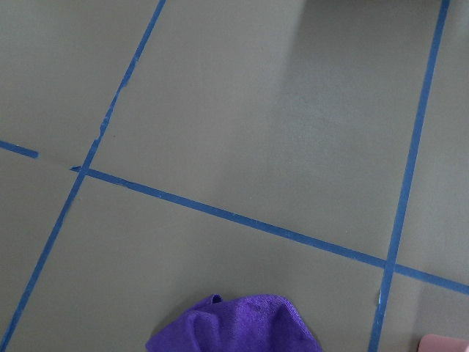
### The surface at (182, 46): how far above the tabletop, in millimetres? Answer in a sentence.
Its height is 0 mm.

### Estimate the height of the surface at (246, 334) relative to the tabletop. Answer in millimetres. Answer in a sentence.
It's 24 mm up.

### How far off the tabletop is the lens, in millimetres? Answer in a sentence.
It's 416 mm up.

